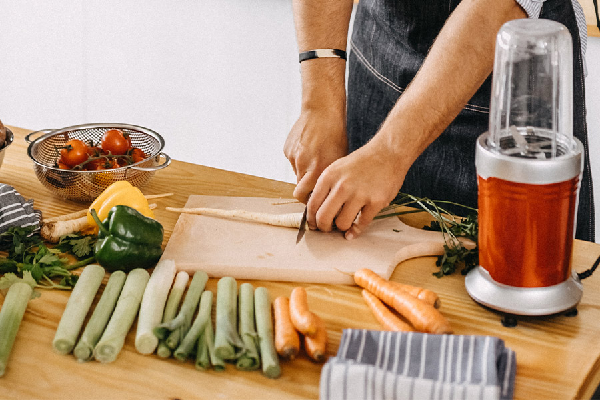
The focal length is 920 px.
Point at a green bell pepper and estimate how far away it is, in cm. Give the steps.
Pixel: (127, 240)
Opposite edges: (98, 233), (161, 247)
Span in the image = sqrt((161 - 98)**2 + (247 - 233)**2) = 65 px
True span ~ 8.7 cm
Distance from the camera = focal length * true span / span in the image = 920 * 8.7 / 65 = 123.1 cm
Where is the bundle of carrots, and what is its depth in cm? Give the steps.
Pixel: (402, 304)
Opposite edges: (354, 280), (451, 330)
Span in the image = sqrt((451 - 354)**2 + (330 - 280)**2) = 109 px
True span ~ 13.8 cm
Distance from the camera = focal length * true span / span in the image = 920 * 13.8 / 109 = 116.5 cm
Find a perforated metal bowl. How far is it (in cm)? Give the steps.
Pixel: (92, 178)
Opposite edges: (33, 163), (168, 157)
Span in the image = sqrt((168 - 33)**2 + (163 - 157)**2) = 135 px
True span ~ 21.3 cm
Distance from the camera = focal length * true span / span in the image = 920 * 21.3 / 135 = 145.2 cm
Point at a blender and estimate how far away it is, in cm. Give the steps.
Pixel: (529, 177)
Opposite edges: (523, 315), (535, 21)
Span in the image = sqrt((535 - 523)**2 + (315 - 21)**2) = 294 px
True span ~ 35.6 cm
Distance from the camera = focal length * true span / span in the image = 920 * 35.6 / 294 = 111.4 cm
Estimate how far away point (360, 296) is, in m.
1.206
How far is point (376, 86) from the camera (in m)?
1.642
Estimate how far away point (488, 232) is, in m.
1.135
